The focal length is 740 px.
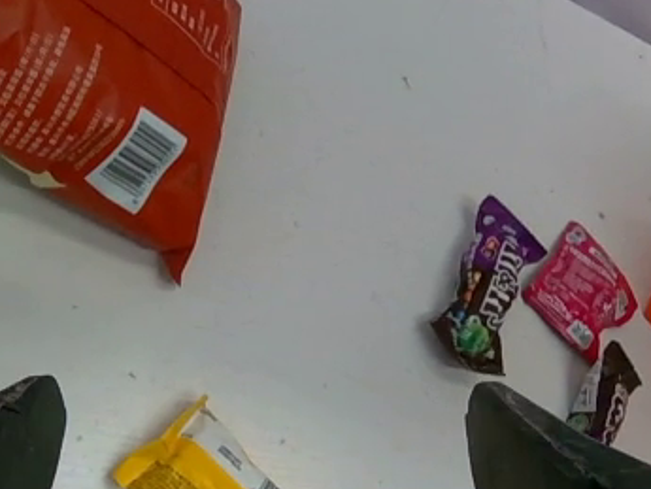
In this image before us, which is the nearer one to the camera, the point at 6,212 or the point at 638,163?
the point at 6,212

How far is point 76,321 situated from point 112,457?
74mm

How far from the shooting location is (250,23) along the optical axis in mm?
517

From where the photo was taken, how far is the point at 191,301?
422 millimetres

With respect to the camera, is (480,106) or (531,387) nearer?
(531,387)

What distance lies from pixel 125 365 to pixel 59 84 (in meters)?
0.149

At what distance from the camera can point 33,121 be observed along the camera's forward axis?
327 millimetres

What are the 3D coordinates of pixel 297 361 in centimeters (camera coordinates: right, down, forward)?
(-1.7, 7.1, 44.3)

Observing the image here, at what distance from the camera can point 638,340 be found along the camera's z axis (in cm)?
60.4

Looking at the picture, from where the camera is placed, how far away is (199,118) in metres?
0.386

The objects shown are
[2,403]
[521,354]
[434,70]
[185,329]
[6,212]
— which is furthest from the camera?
[434,70]

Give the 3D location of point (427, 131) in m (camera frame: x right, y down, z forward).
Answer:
(0.075, -0.083, 0.565)

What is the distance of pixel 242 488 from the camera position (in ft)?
1.229

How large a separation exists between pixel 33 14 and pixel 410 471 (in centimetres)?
32.7

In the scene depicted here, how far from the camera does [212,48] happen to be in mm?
407

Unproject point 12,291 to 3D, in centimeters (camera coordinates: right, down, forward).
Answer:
(-16.2, 2.4, 37.4)

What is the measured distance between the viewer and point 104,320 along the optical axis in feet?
1.288

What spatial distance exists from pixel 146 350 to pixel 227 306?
5.7cm

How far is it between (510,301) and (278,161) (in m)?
0.181

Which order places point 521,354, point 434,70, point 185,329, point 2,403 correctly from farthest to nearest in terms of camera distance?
point 434,70
point 521,354
point 185,329
point 2,403

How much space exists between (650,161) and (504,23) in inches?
7.33

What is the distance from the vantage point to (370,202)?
51.4cm
